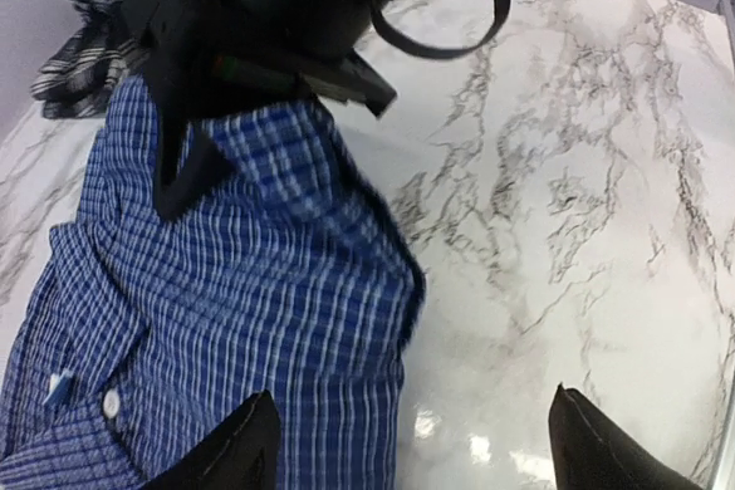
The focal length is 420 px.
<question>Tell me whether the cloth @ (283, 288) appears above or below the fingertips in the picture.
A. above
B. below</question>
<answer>A.</answer>
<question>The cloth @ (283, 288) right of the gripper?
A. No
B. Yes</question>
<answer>A.</answer>
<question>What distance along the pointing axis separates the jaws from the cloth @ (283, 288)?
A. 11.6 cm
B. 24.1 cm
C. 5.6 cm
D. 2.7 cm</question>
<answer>C.</answer>
